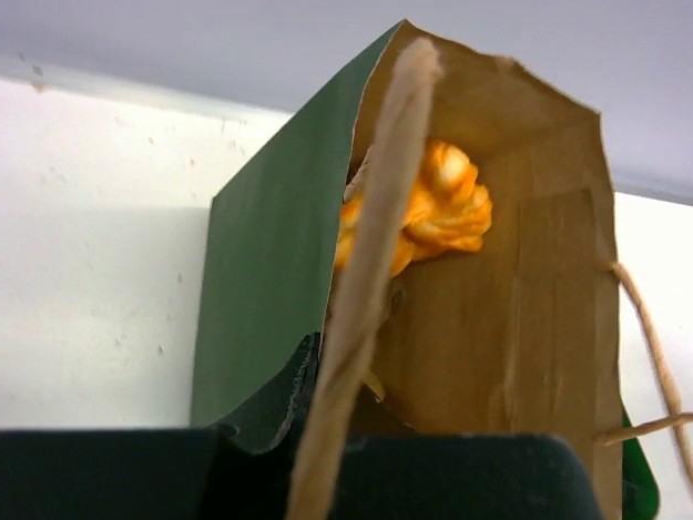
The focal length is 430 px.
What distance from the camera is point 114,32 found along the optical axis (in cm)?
36.4

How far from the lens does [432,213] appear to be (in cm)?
23.0

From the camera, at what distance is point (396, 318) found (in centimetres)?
27.4

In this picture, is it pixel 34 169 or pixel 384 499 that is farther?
pixel 34 169

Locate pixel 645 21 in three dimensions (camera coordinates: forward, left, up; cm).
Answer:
(34.6, -24.2, 19.3)

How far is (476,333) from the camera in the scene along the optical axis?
0.241 metres

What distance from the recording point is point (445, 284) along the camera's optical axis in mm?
257

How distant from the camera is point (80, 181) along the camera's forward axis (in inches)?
14.19

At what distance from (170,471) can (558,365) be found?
0.691 ft

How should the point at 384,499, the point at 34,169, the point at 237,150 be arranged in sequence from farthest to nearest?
the point at 237,150 → the point at 34,169 → the point at 384,499

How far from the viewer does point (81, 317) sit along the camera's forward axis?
13.38 inches

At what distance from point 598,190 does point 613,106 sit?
338mm

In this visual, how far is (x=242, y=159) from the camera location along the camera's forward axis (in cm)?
41.8

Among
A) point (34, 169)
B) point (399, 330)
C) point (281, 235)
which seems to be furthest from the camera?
point (34, 169)

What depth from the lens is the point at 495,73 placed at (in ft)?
0.608

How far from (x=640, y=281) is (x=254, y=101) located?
0.566 meters

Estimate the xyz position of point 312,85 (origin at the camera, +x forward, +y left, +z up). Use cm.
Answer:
(43.0, 3.4, 17.3)

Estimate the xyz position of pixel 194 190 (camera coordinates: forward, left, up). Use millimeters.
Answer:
(394, 138, 63)

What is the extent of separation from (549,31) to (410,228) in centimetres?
25.1

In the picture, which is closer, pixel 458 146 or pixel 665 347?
pixel 458 146

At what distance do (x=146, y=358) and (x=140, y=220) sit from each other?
0.117 m

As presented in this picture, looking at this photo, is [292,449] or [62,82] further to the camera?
[62,82]

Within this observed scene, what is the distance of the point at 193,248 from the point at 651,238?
0.636 metres
